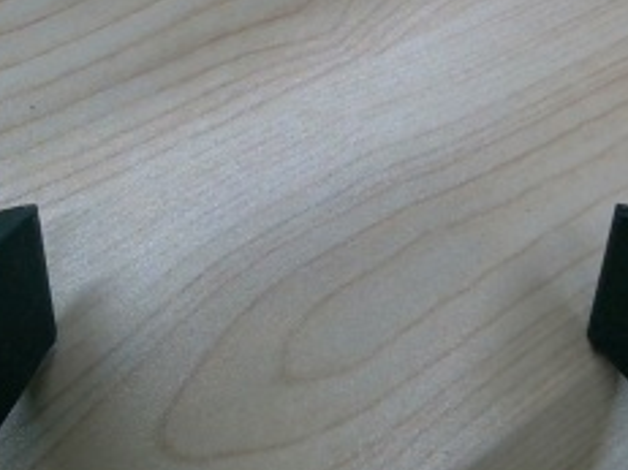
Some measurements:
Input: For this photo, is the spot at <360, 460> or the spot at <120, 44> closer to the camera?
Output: the spot at <360, 460>
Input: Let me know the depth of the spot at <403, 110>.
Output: 0.108 meters
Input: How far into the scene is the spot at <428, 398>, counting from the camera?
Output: 0.086 meters
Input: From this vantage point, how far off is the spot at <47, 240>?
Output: 0.092 meters
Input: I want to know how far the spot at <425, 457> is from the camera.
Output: 0.083 meters
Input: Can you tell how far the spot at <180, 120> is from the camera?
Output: 0.103 meters
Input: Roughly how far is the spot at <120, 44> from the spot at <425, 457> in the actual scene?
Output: 0.089 meters
